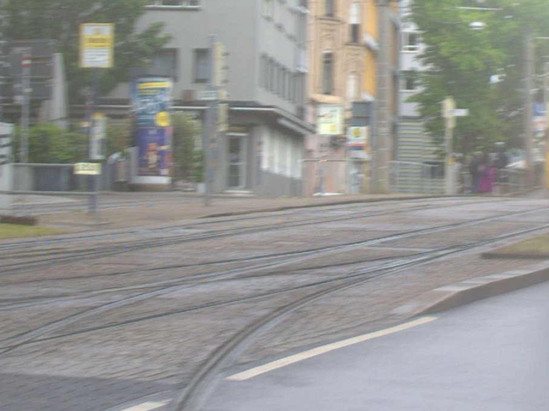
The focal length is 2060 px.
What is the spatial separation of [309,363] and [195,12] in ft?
215

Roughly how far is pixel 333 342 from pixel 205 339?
91 centimetres

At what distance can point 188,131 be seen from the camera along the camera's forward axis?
229ft

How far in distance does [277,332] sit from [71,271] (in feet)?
23.0

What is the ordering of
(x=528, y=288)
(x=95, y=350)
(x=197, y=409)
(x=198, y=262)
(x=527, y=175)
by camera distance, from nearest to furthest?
(x=197, y=409) < (x=95, y=350) < (x=528, y=288) < (x=198, y=262) < (x=527, y=175)

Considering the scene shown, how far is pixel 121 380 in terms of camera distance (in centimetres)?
1232

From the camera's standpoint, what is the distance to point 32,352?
1367cm

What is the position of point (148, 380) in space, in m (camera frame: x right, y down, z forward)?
(-0.74, 1.03, 12.21)

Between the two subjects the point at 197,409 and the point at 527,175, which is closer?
the point at 197,409

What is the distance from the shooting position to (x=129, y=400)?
439 inches

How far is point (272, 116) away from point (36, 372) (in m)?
65.5

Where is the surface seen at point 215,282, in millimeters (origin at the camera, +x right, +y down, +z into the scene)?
(-581, 758, 20356)

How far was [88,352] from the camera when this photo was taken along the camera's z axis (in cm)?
1353

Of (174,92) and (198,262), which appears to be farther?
(174,92)

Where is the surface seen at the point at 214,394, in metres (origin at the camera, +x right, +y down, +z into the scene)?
(-0.34, 1.07, 11.75)

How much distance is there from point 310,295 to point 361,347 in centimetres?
456

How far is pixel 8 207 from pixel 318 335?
55.1 feet

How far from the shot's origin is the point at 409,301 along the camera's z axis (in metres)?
17.8

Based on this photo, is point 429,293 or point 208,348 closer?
point 208,348

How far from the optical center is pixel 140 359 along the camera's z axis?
13.3m

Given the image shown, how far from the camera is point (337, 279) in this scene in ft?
68.4

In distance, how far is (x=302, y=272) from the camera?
21942 mm

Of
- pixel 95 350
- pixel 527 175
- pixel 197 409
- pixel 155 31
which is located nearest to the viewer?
pixel 197 409
